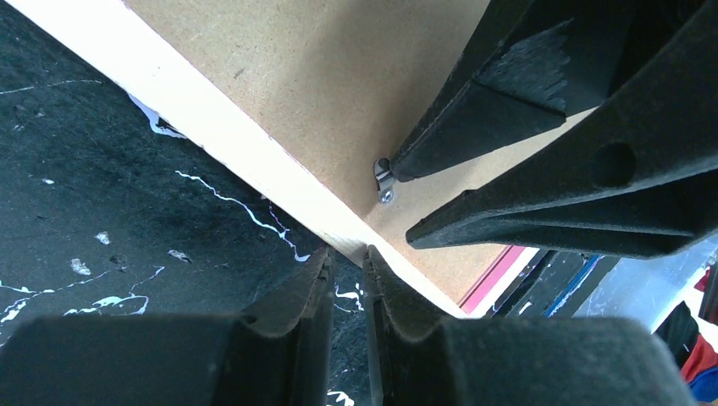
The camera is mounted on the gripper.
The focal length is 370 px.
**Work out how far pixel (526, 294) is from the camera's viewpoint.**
about 310 mm

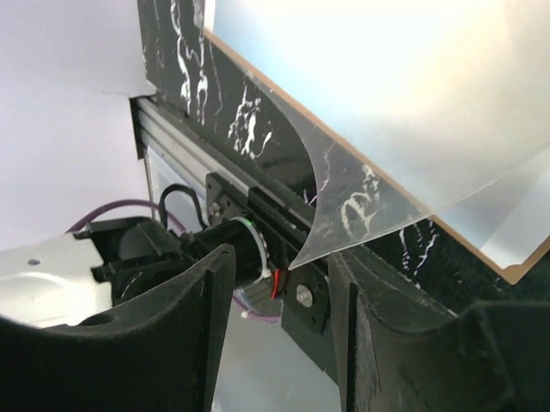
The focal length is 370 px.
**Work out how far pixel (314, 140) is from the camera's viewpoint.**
about 258 mm

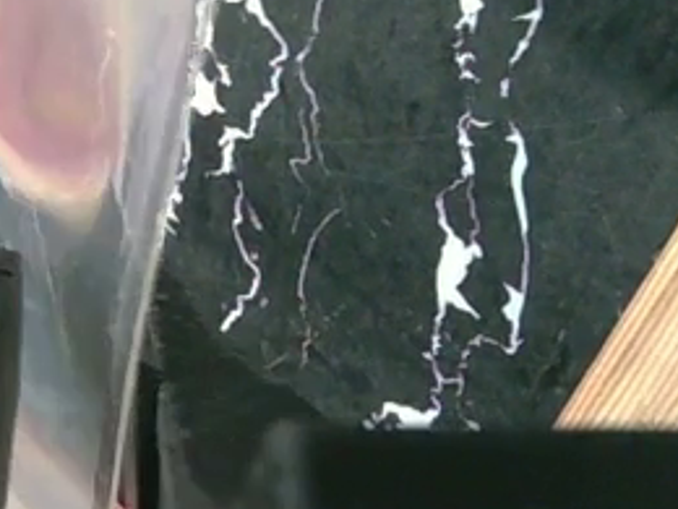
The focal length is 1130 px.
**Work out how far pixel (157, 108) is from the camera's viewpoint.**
about 245 mm

